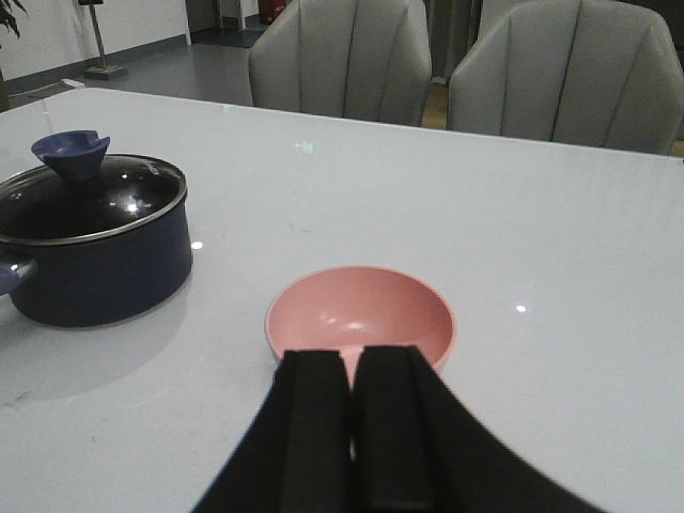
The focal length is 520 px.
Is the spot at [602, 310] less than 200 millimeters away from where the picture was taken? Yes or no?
no

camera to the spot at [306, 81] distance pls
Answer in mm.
About 1404 millimeters from the camera.

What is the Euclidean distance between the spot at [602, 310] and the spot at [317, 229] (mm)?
Roughly 297 millimeters in a straight line.

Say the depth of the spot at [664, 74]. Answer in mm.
Roughly 1037 millimeters.

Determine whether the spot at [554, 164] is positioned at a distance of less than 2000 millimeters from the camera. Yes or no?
yes

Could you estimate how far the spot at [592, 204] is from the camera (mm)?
Approximately 651 millimeters.

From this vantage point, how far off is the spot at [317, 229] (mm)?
I'd estimate 597 millimeters.

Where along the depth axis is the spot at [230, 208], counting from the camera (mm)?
Estimated at 636 millimeters.

